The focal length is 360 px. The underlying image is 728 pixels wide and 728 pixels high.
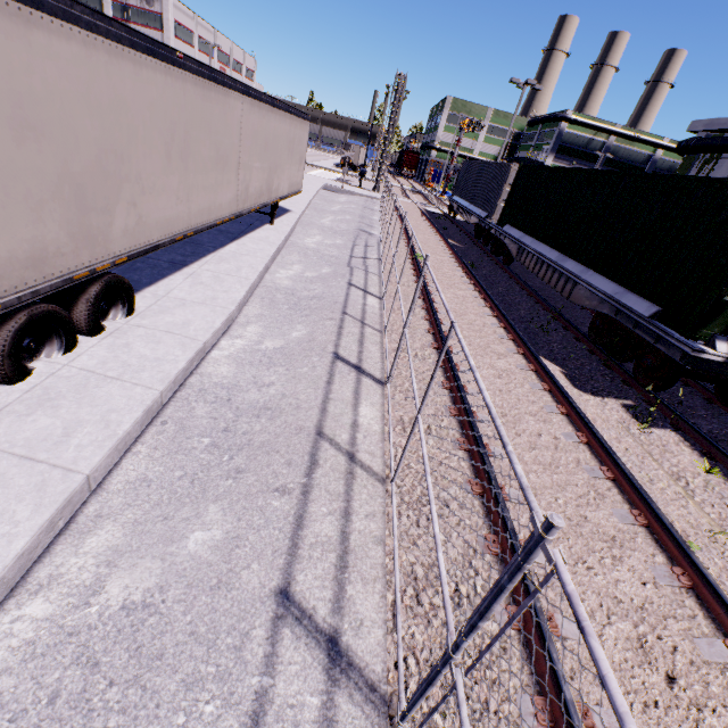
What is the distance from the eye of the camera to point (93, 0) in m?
49.7

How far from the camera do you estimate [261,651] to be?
104 inches

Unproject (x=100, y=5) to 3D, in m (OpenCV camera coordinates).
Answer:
(-36.06, -49.14, 49.84)

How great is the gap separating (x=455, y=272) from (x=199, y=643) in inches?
511

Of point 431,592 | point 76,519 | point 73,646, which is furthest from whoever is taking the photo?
point 76,519

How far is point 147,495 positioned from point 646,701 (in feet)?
15.5

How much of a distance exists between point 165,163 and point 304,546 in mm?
6127

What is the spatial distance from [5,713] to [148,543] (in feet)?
3.88

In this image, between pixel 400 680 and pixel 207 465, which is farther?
pixel 207 465

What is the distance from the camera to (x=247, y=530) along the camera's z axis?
3412 millimetres

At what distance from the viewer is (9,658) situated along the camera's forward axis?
2469 millimetres

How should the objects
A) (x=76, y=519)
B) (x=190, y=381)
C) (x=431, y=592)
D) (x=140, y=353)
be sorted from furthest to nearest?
1. (x=190, y=381)
2. (x=140, y=353)
3. (x=76, y=519)
4. (x=431, y=592)

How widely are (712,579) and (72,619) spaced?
572 cm

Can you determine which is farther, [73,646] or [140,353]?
[140,353]

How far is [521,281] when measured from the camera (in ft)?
45.8

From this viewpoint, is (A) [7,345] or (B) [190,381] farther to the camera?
(B) [190,381]

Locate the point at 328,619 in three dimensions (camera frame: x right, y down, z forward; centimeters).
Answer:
(-29, 205, 292)

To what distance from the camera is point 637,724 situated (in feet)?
8.70

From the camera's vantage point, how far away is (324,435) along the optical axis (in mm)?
4738

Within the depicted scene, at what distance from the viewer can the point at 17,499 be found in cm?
303

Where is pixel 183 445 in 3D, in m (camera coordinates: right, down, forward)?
(-2.22, 1.00, 4.48)

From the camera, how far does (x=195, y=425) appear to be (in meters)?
4.80

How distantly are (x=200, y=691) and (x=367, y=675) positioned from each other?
3.76 ft
